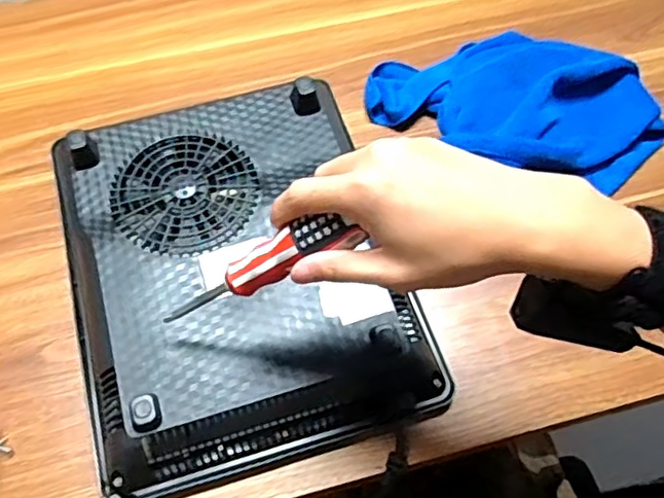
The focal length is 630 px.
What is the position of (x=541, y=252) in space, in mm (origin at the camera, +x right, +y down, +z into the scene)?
(103, 2, 315)

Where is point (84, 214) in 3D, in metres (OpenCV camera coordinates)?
(-0.208, -0.029, 0.525)

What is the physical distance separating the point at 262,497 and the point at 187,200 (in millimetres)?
244

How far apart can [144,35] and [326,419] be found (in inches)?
18.43

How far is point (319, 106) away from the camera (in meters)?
0.582

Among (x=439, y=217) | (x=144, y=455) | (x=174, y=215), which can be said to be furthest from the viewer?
(x=174, y=215)

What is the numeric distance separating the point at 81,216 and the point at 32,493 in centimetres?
21.9

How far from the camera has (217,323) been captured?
47.1 centimetres

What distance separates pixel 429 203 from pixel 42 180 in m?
0.428

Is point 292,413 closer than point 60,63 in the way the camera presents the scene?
Yes

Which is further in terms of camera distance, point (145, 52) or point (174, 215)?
point (145, 52)

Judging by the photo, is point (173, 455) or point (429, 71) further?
point (429, 71)

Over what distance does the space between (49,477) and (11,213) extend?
249 millimetres

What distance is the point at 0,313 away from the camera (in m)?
0.524

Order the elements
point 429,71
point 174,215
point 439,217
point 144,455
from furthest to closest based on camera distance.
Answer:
1. point 429,71
2. point 174,215
3. point 144,455
4. point 439,217

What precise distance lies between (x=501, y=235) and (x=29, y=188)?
46.2 cm

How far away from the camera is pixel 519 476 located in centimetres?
61.7

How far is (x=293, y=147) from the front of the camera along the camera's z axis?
0.568 m

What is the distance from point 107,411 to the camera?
45.0 cm

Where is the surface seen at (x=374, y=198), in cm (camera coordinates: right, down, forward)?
(2.1, -2.5, 31.8)

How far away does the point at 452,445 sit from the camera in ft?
1.594

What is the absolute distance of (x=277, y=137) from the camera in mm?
573

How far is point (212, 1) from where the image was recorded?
0.704m
